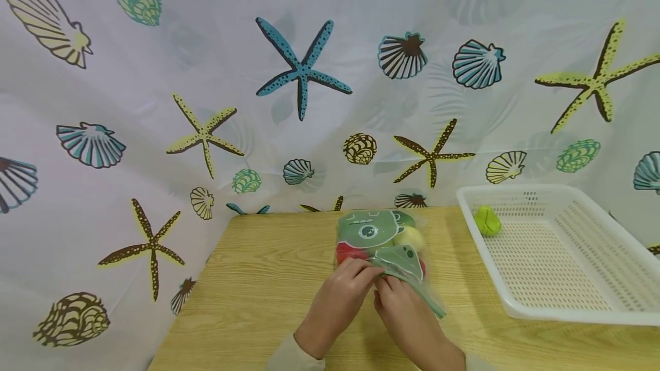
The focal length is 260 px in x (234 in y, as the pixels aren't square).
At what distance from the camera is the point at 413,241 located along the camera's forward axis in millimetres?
584

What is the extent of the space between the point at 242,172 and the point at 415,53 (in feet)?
1.689

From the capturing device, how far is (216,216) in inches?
29.35

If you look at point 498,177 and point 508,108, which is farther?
point 498,177

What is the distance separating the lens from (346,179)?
712 millimetres

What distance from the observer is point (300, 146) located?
2.105 ft

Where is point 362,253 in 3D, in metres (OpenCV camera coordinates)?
(0.074, 0.169, 0.573)

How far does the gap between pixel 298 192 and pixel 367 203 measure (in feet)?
0.677

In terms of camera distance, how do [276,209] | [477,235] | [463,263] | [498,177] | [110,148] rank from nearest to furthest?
[110,148] < [477,235] < [463,263] < [498,177] < [276,209]

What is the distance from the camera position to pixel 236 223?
2.650ft

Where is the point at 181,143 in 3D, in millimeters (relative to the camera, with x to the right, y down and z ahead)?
(-304, -96, 537)

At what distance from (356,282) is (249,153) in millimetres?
464

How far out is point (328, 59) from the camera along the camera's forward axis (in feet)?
1.621

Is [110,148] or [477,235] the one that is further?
[477,235]

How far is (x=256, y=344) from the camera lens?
498 mm

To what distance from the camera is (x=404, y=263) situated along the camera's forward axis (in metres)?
0.511

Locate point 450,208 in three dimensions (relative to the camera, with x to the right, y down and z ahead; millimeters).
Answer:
(344, 73, 727)

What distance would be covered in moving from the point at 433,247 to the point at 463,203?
0.138 m

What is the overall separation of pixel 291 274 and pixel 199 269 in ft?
0.823

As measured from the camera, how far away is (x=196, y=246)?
2.142 feet

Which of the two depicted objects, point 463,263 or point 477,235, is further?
point 463,263

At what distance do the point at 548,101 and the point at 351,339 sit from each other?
0.657m

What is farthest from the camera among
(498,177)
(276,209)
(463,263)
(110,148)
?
(276,209)
